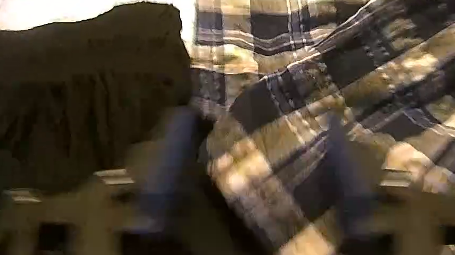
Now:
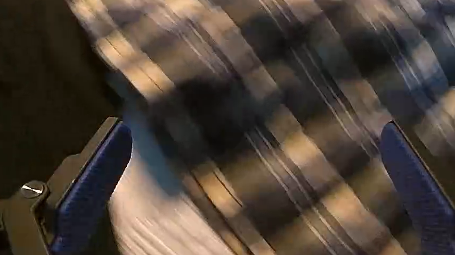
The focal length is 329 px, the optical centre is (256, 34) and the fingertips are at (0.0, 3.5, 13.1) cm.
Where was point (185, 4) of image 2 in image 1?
[402, 158]
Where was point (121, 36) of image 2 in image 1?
[313, 232]
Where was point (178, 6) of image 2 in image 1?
[393, 161]
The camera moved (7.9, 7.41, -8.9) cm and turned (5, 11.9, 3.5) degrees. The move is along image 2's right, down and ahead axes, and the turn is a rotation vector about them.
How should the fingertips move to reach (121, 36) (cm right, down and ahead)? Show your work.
In image 1: (313, 232)
Lens distortion: too large to triangulate
Depth by eye: about 17.7 cm
Right of the camera: about -7.7 cm
Down from the camera: about 0.1 cm
Offset = (right, down, depth) - fingertips = (-7.7, 0.1, 17.7) - (0.0, 3.5, 13.1) = (-7.7, -3.4, 4.6) cm
Would the fingertips close on that exact spot? no
